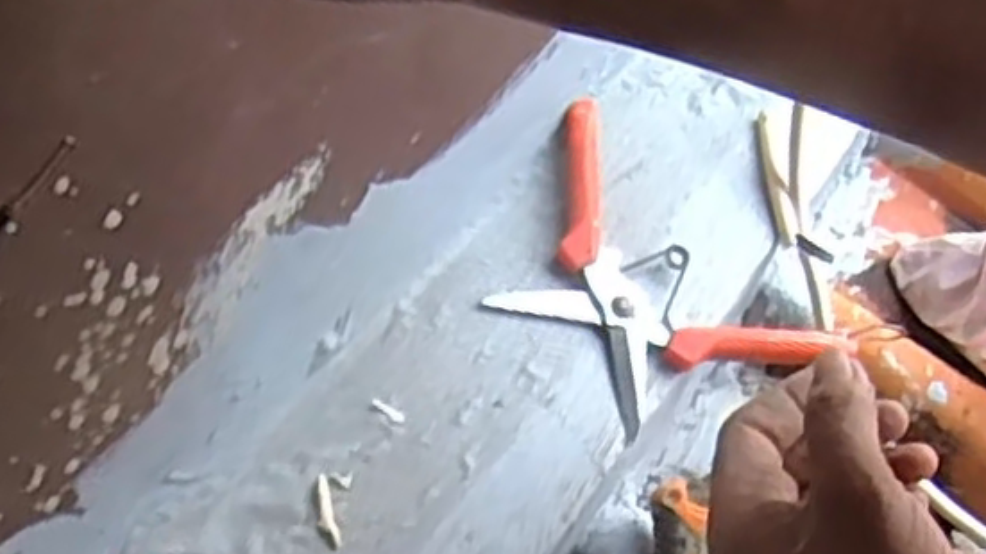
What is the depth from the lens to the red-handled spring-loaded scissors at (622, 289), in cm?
53.1
